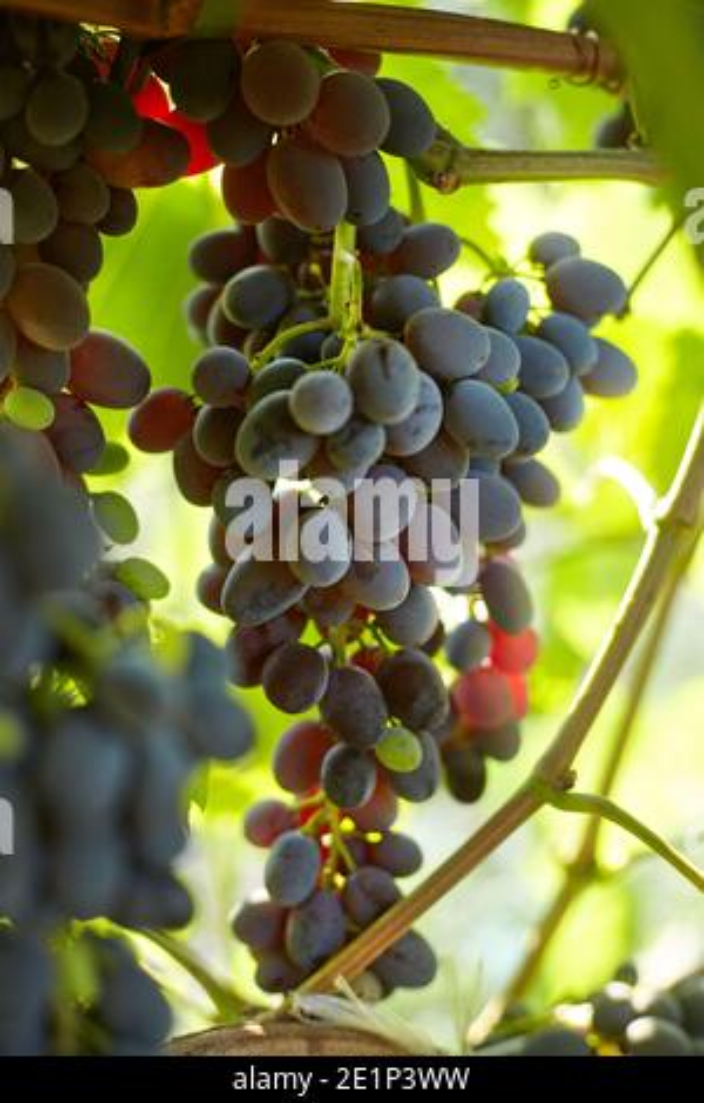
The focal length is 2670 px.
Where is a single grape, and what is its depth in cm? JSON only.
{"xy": [308, 184], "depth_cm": 66.3}
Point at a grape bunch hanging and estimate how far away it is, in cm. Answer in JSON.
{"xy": [376, 437], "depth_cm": 64.4}
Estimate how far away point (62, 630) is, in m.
0.499
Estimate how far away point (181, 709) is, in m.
0.502
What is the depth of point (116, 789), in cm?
49.2
